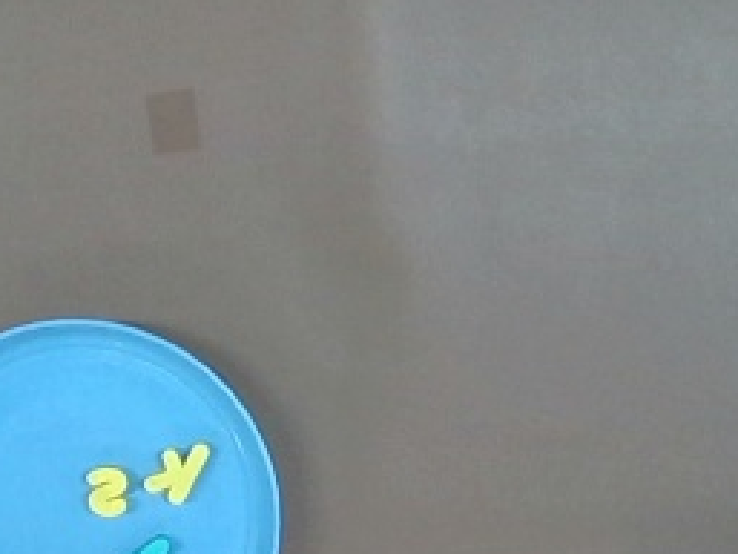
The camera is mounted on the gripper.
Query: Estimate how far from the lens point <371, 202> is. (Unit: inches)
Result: 22.0 in
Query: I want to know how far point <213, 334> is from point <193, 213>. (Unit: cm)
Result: 6.1 cm
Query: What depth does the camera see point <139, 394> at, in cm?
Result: 54.4 cm
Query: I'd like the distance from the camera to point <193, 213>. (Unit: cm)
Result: 54.9 cm
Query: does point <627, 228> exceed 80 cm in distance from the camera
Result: No
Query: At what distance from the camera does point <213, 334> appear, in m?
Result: 0.553 m
